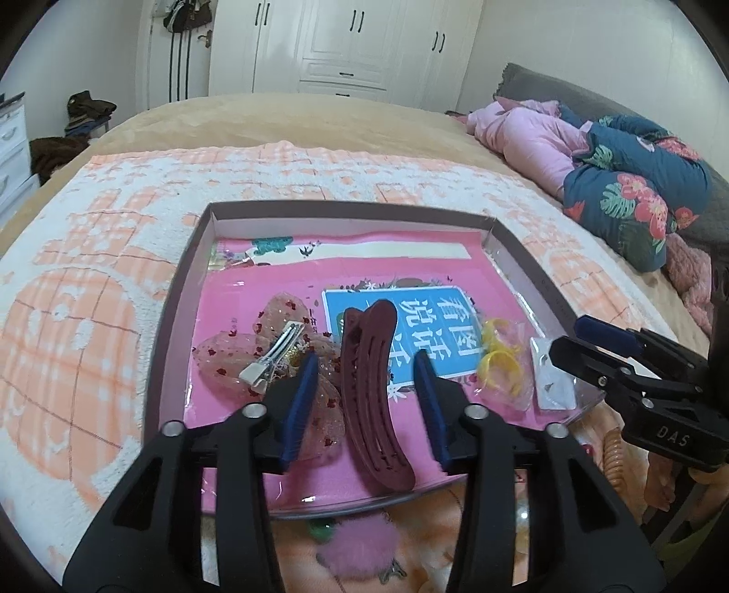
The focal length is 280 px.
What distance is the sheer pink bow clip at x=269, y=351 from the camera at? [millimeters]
135 mm from the camera.
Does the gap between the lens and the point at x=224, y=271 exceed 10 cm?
yes
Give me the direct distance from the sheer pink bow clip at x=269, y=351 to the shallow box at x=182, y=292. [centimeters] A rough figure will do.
My estimate is 8 cm.
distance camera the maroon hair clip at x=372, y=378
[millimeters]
Looks like 146 mm.
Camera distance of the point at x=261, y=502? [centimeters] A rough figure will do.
Somewhere near 5 cm.
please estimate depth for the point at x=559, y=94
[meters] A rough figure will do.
About 1.09 m from the camera.
